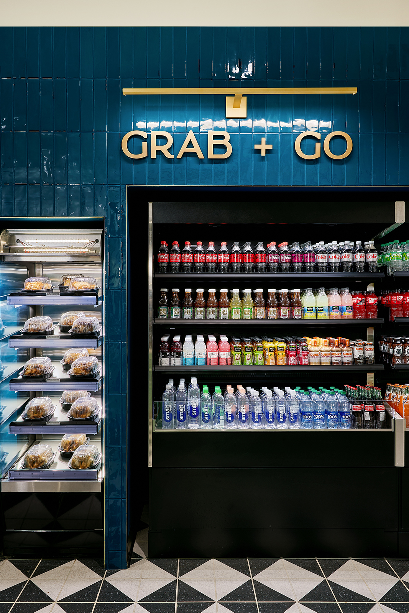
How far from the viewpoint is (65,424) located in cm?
272

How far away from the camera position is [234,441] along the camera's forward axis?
2738 mm

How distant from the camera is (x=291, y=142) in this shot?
8.90 feet

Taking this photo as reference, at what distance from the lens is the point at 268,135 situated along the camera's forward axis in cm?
271

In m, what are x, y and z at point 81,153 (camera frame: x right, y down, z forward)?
(-0.90, -1.12, 2.66)

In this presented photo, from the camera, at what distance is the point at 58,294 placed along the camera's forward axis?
2.75 m

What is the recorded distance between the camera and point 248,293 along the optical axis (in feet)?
9.77

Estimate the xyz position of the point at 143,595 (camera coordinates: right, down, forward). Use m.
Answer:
(-0.40, 1.90, 2.39)

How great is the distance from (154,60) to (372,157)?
5.78 feet

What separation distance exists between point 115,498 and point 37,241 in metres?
2.03

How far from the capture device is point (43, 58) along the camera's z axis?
263 cm

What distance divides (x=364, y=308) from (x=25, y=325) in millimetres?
2694

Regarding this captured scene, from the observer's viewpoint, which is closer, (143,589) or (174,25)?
(143,589)

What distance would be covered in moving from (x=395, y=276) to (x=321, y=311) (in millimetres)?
620

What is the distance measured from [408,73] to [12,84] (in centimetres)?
291

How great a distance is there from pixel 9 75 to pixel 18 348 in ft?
6.68

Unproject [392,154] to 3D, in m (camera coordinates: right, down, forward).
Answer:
(1.41, -1.14, 2.73)

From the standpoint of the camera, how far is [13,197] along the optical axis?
266 centimetres

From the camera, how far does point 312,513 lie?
2.75 m
